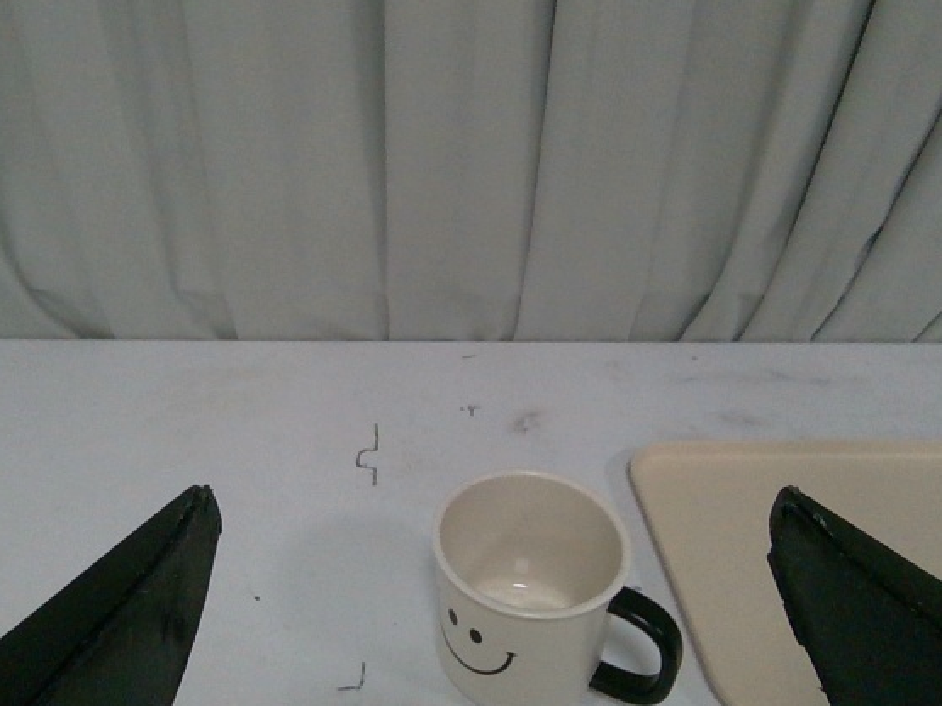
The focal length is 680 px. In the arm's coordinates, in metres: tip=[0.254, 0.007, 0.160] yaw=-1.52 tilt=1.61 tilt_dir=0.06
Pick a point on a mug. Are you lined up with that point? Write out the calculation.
Mug: pixel (528, 621)
Going straight down, the gripper lands: below the image
Offset right in the image ≈ 0.042 m
Offset up in the image ≈ 0.120 m
Image right, in the arm's axes = (cos(yaw), sin(yaw)) = (cos(-1.52), sin(-1.52)) = (0.051, -0.999)
Image up, in the arm's axes = (-sin(yaw), cos(yaw)) = (0.999, 0.051)
Move = offset right * image right + offset up * image up = 0.042 * (0.051, -0.999) + 0.120 * (0.999, 0.051) = (0.122, -0.036) m
Target = tip + move = (0.254, 0.007) + (0.122, -0.036) = (0.376, -0.029) m
Length of the move = sqrt(0.122^2 + (-0.036)^2) = 0.127 m
Lined up (within 0.02 m)? 0.127 >= 0.02, so no
